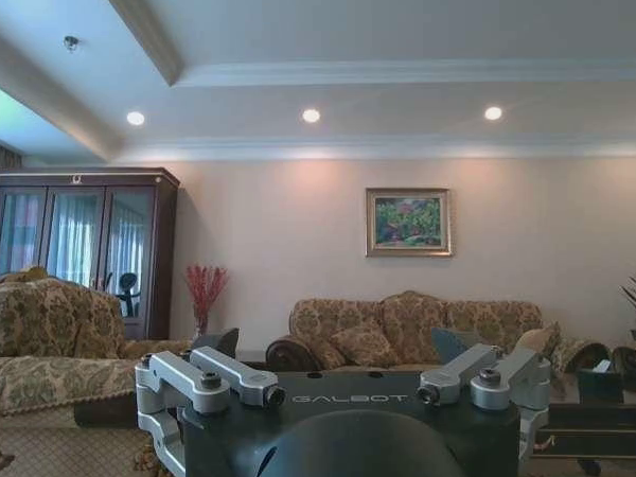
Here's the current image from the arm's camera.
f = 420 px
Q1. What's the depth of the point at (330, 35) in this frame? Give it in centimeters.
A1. 273.0 centimeters

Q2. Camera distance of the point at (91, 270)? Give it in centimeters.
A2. 345.2 centimeters

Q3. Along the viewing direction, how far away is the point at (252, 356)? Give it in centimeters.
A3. 328.4 centimeters

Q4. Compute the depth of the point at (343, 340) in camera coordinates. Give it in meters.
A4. 3.186 meters

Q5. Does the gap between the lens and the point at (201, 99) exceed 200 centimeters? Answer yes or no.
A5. yes

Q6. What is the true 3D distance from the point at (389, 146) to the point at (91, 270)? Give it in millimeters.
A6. 2866 millimeters

